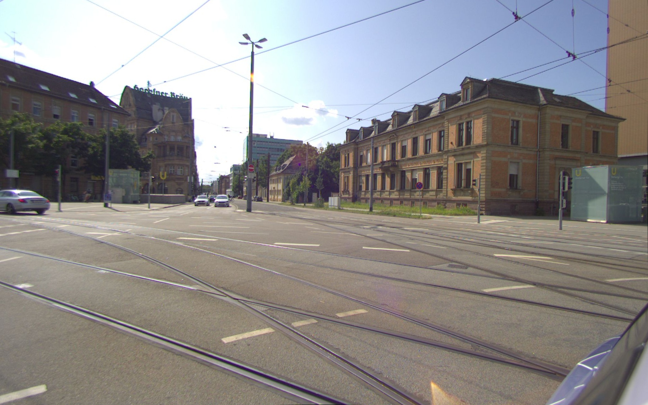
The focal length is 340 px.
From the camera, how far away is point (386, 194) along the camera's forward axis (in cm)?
5023

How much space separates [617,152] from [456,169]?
19.8 meters

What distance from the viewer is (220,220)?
18.3 metres

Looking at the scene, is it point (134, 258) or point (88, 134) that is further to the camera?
point (88, 134)

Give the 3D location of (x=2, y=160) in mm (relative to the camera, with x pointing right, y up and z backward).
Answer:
(-38939, 4539, -41163)

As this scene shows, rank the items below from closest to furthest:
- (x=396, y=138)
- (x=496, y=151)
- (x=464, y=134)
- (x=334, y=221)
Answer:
(x=334, y=221)
(x=496, y=151)
(x=464, y=134)
(x=396, y=138)

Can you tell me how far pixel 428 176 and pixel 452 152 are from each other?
21.2 ft

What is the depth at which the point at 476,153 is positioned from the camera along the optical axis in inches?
1308

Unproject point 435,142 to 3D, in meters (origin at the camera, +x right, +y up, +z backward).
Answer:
(13.91, 6.45, -40.11)

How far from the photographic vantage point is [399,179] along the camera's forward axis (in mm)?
47171

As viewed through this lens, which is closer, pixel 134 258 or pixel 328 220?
pixel 134 258

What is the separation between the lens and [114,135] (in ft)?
165

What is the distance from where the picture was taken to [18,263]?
6726mm

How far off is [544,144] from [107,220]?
38048 millimetres

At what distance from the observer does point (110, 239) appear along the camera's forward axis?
10532 mm

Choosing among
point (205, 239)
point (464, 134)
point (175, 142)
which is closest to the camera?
point (205, 239)

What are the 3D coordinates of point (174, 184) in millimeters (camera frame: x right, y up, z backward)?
(-31149, 2919, -71952)

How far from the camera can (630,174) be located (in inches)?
977

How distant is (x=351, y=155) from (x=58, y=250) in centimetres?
5433

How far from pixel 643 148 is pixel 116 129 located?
8114cm

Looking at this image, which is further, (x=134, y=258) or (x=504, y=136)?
(x=504, y=136)

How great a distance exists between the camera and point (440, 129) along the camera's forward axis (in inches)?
1553

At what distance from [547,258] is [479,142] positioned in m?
27.1
